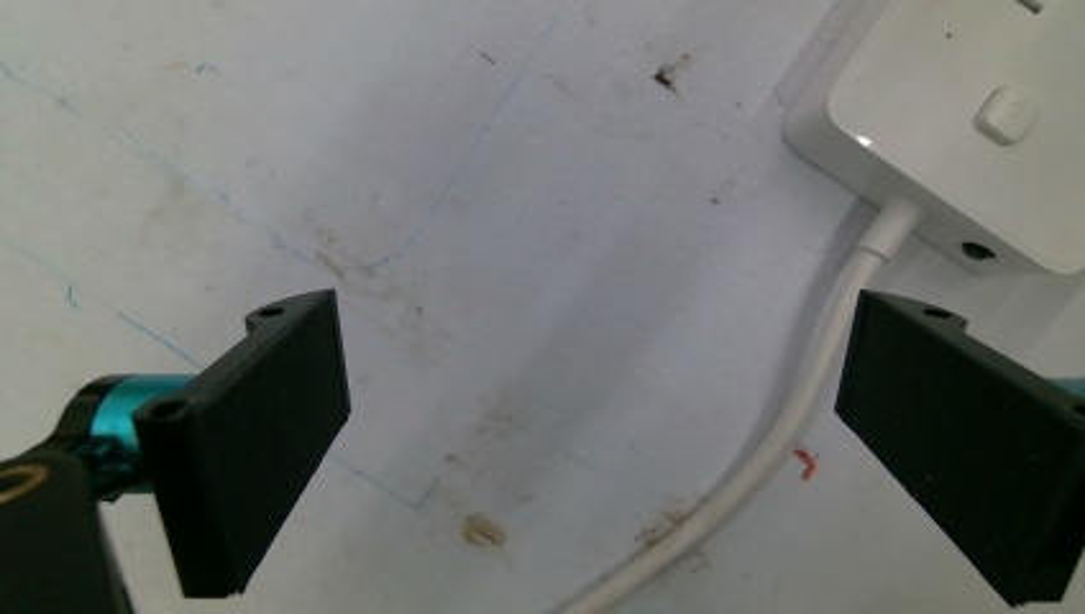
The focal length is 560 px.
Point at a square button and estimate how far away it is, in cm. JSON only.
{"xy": [1006, 116], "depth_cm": 14.7}
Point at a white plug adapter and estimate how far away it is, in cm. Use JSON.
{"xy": [935, 116], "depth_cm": 15.0}
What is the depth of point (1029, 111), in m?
0.147
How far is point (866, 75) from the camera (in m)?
0.150
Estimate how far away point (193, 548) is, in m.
0.066
